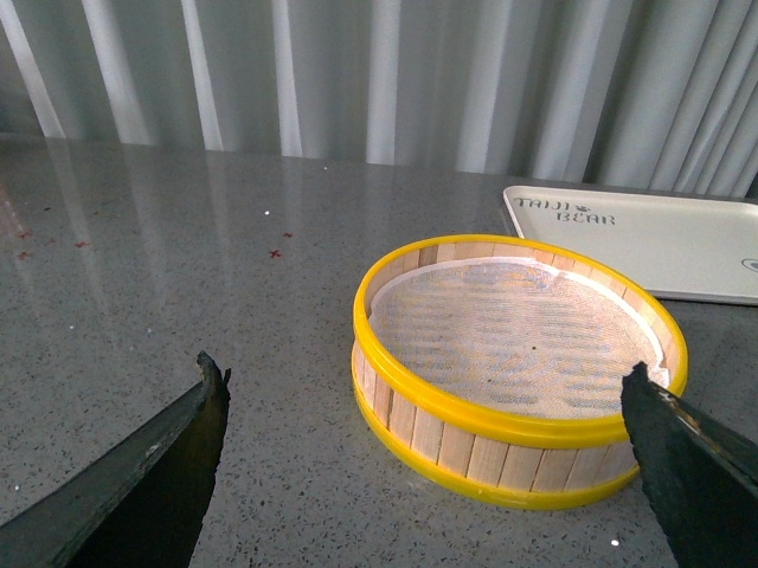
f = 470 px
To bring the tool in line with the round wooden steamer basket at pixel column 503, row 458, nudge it right.
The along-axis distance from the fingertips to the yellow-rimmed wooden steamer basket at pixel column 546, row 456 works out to 91 mm.
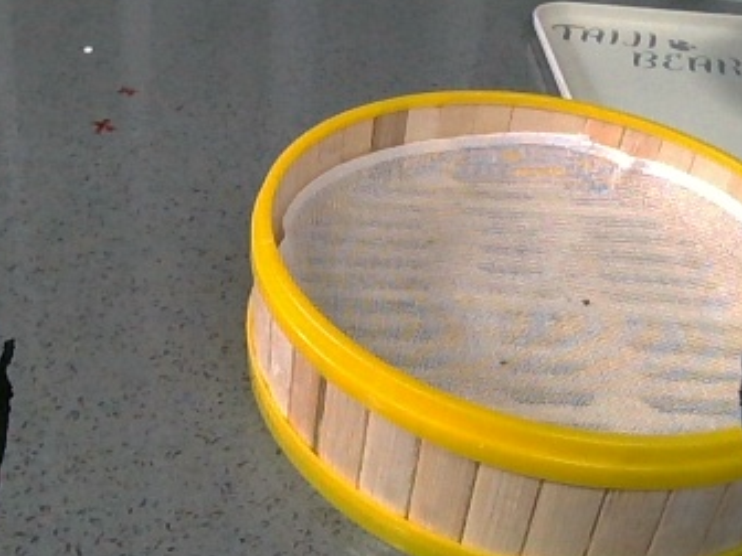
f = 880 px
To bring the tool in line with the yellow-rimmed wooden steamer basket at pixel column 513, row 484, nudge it right.
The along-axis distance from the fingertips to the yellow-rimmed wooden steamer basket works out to 95 mm.
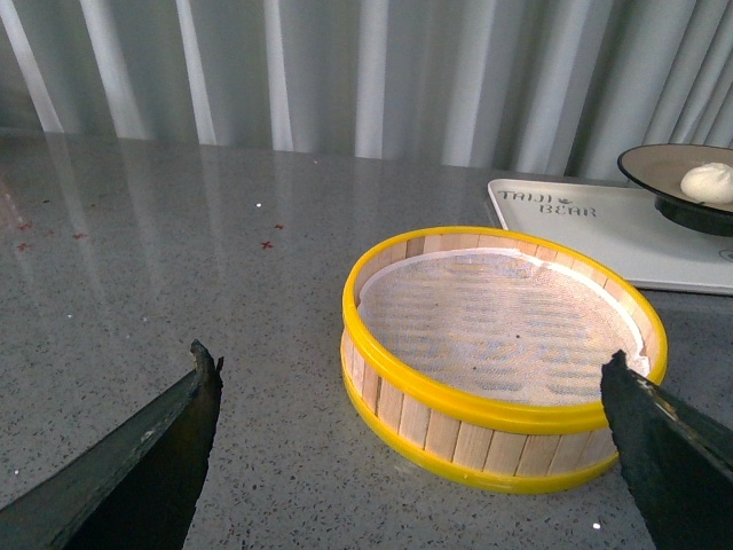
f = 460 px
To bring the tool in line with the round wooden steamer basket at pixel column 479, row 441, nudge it right.
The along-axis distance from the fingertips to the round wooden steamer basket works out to 94 mm.
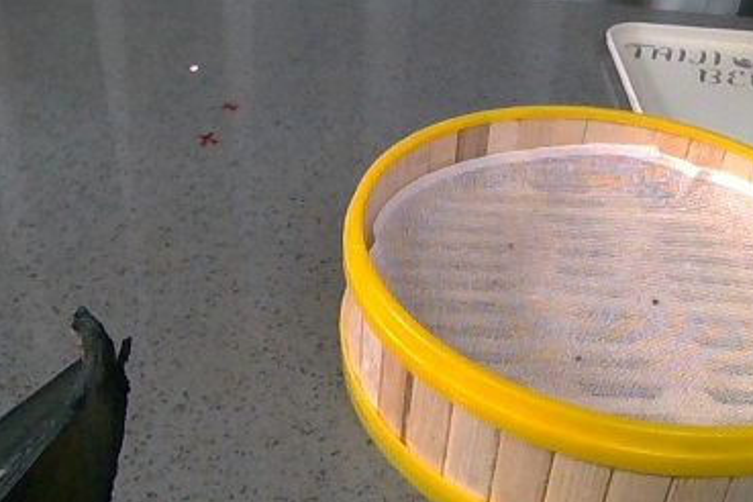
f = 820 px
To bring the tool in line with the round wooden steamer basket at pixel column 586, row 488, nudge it right.
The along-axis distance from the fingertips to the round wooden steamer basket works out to 94 mm.
